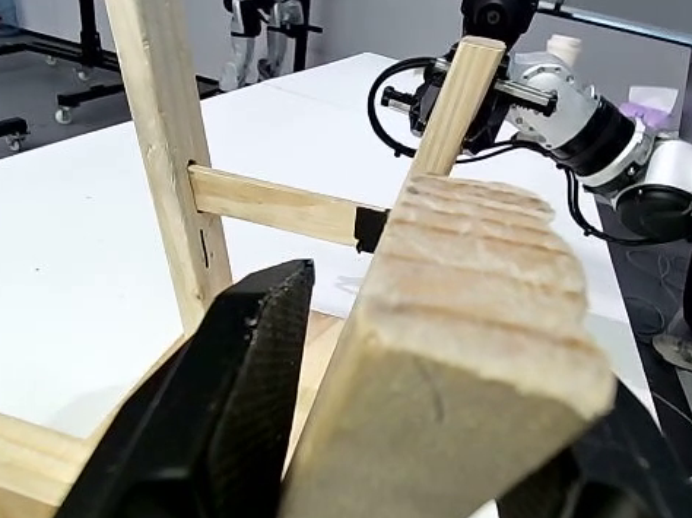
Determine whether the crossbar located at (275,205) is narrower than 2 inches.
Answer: Yes
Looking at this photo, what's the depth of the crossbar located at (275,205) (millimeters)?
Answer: 222
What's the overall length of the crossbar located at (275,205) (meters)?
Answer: 0.087
